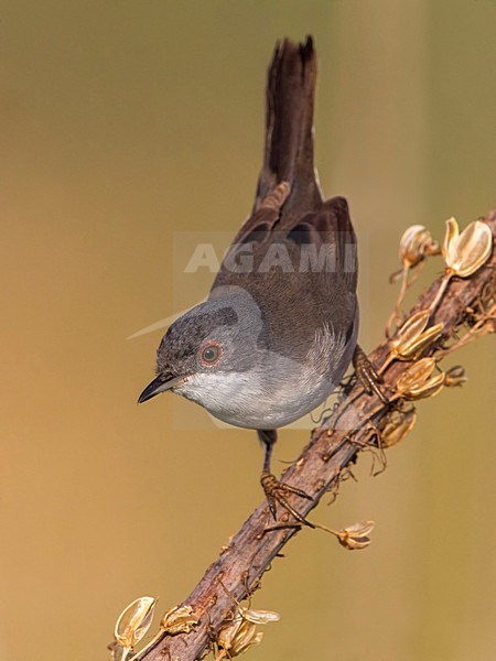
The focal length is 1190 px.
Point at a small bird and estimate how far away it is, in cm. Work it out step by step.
Location: (273, 288)
Endpoints: (273, 516), (310, 36)
Size in the image = sqrt((310 - 273)**2 + (516 - 36)**2) = 481 px
Real size ~ 11.6 cm
Distance = focal length * real size / size in the image = 1190 * 11.6 / 481 = 28.7 cm
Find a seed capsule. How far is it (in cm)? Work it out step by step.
Location: (466, 247)
Endpoints: (455, 274), (476, 220)
Size in the image = sqrt((476 - 455)**2 + (274 - 220)**2) = 58 px
Real size ~ 1.2 cm
Distance = focal length * real size / size in the image = 1190 * 1.2 / 58 = 24.6 cm
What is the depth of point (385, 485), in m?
0.334
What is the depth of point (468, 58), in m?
0.319
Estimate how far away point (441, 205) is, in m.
0.331
